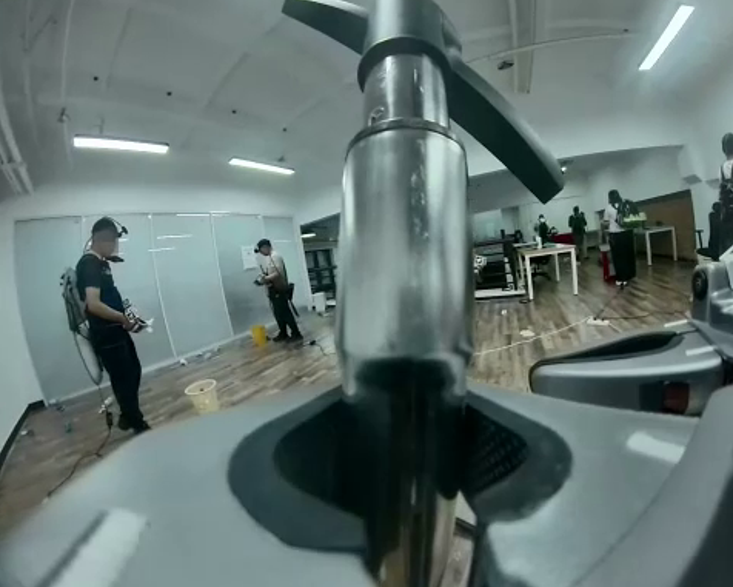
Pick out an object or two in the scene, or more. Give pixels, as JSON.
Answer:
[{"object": "metal tube", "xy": [407, 253]}]

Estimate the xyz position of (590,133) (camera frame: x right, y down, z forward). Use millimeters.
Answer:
(3405, -2387, 2085)

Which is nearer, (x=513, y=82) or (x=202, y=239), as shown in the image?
(x=513, y=82)

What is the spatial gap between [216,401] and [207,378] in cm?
94.4

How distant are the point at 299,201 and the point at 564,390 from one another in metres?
6.044

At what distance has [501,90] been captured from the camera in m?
2.496

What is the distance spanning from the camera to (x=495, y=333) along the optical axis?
2.330 m

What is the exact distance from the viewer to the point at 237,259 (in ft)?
13.740

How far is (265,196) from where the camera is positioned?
4659 mm

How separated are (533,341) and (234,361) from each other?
11.786 feet

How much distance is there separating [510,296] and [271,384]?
3.629m

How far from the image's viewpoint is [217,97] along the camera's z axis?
2419 millimetres

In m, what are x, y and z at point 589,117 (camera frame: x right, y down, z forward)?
(3.403, -2.647, 2.009)

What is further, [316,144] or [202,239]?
[316,144]

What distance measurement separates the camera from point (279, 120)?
3.403 m

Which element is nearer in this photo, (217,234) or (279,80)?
(279,80)

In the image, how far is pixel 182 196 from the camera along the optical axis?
10.706 ft

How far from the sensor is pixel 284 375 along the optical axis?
2.411m
